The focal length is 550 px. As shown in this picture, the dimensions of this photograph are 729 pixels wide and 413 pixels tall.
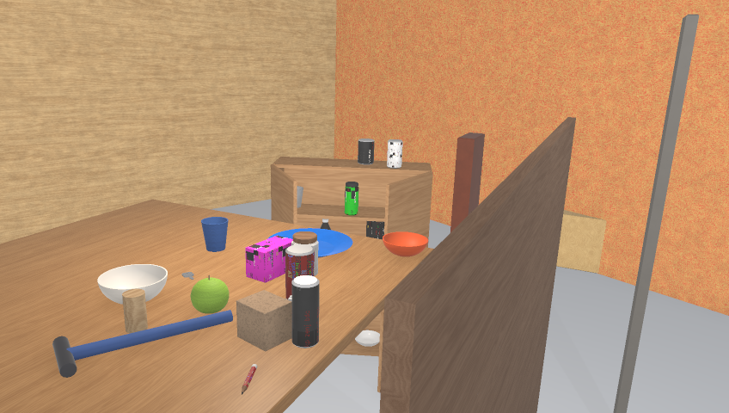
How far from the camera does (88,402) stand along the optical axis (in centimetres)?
89.5

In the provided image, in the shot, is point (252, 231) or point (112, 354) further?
point (252, 231)

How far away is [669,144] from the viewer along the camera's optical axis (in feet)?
5.928

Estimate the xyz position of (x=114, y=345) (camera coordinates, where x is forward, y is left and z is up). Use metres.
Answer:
(1.036, 0.467, -0.260)

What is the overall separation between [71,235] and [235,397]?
3.382 ft

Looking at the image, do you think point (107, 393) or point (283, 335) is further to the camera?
point (283, 335)

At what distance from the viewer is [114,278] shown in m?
1.285

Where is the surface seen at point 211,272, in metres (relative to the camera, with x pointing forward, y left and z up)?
(1.428, 0.394, -0.170)

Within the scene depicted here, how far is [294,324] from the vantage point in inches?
42.12

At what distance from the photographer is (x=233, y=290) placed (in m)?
1.326

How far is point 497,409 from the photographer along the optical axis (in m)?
0.764

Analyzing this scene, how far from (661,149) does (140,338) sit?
169.9 centimetres

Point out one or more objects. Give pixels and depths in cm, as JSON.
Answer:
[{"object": "cup", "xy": [215, 233], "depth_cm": 154.9}, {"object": "cylinder", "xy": [135, 311], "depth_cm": 110.1}, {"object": "box", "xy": [266, 259], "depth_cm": 136.2}, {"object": "bowl", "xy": [132, 280], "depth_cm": 130.8}]

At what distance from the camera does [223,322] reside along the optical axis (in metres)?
1.153

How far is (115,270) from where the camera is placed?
1.288 meters

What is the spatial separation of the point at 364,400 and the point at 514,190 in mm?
1925

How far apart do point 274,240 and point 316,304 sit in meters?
0.417

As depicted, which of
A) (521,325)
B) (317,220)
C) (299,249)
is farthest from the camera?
(317,220)
